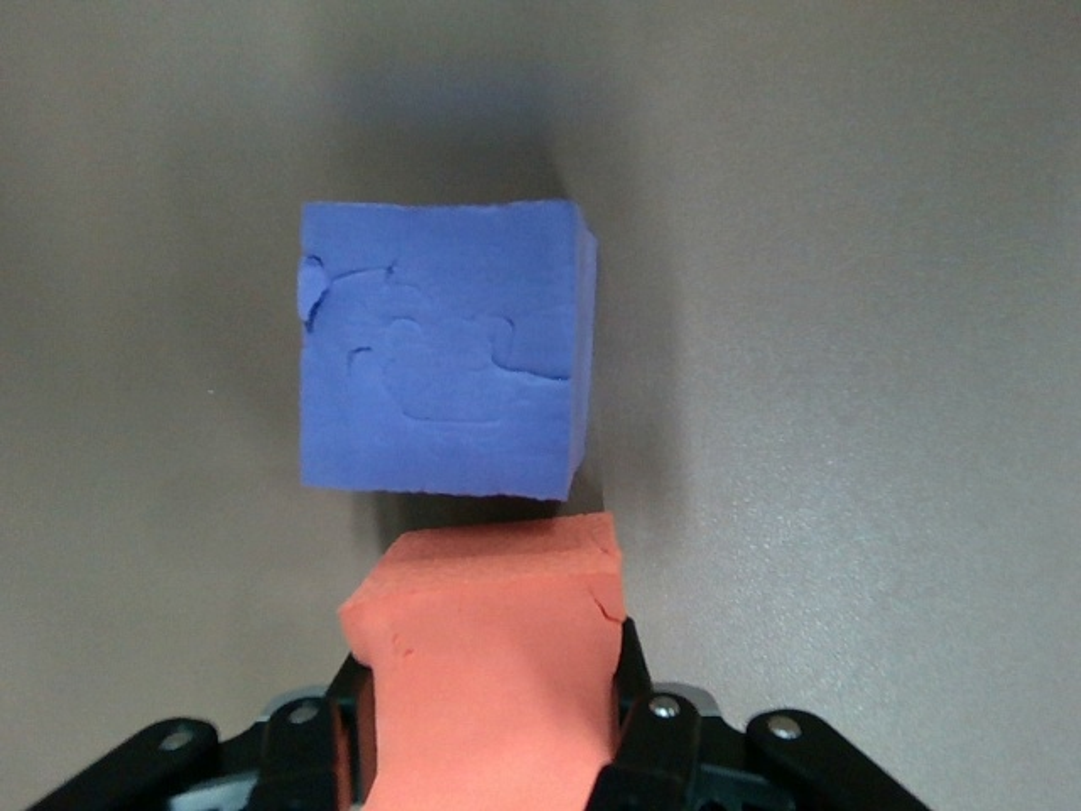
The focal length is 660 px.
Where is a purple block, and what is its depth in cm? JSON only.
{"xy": [443, 347], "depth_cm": 13.6}
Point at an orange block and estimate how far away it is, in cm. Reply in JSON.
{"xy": [492, 661], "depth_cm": 13.1}
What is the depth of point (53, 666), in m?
0.224
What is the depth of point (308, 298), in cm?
13.7
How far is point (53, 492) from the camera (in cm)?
21.8
